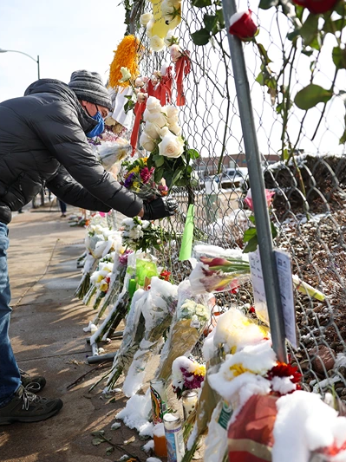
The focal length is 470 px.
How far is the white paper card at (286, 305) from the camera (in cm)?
114.3
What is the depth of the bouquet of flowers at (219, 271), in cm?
158.9
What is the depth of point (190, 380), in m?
1.772
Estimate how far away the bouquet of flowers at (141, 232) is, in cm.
310.9
